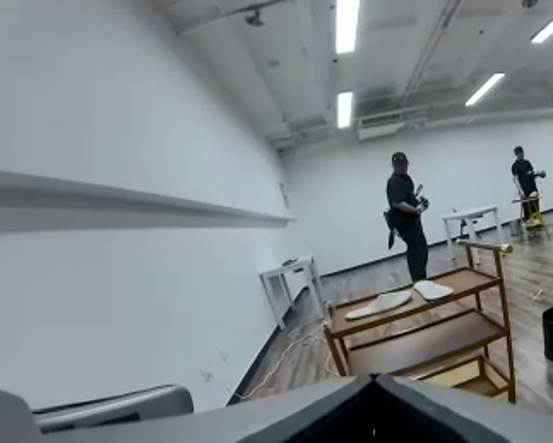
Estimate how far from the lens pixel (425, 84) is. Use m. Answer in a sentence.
The camera sees pixel (425, 84) at a depth of 4.387 m.
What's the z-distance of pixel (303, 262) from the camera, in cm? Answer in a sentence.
In camera coordinates, pixel (303, 262) has a depth of 304.1 cm.
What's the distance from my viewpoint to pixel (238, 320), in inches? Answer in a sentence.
Pixel (238, 320) is at a depth of 90.1 in.
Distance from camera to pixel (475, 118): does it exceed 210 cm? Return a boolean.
true
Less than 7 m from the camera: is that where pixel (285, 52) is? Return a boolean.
true
